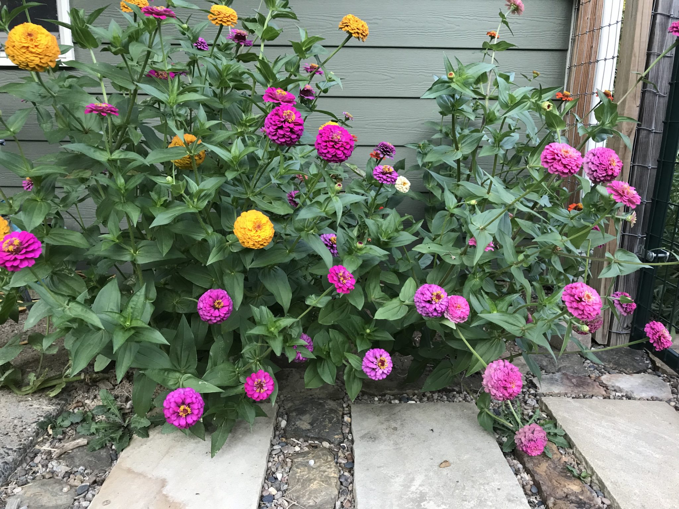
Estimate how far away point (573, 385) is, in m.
1.979
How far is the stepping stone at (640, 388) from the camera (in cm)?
199.8
